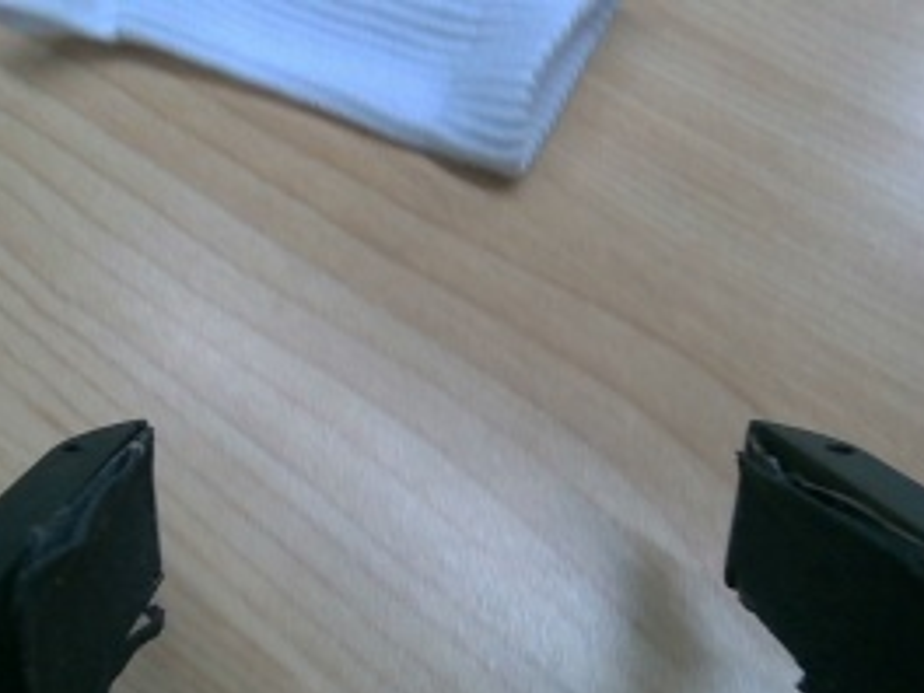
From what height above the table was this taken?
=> 0.121 m.
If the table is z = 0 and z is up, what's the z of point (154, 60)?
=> 0.000 m.
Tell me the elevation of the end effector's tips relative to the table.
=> 0.016 m.
